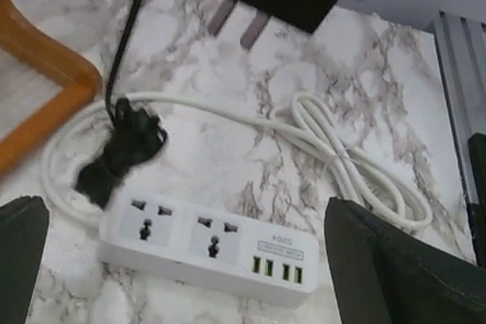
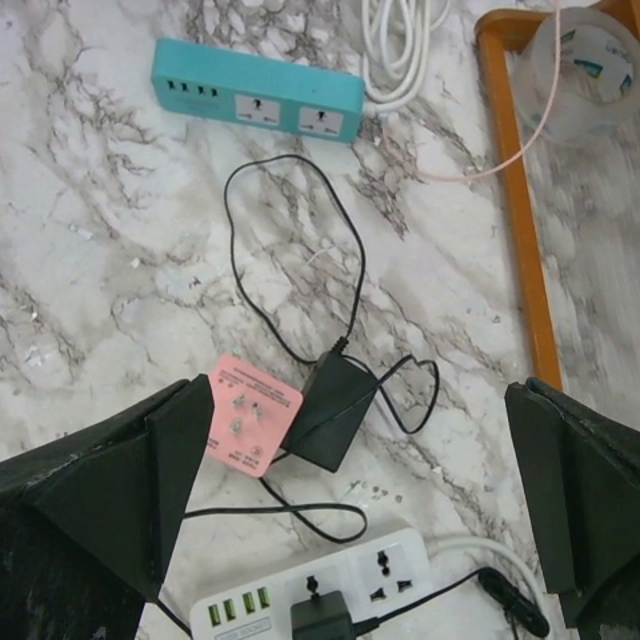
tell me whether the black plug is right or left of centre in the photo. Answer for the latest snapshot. right
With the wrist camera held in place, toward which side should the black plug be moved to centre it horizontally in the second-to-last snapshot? right
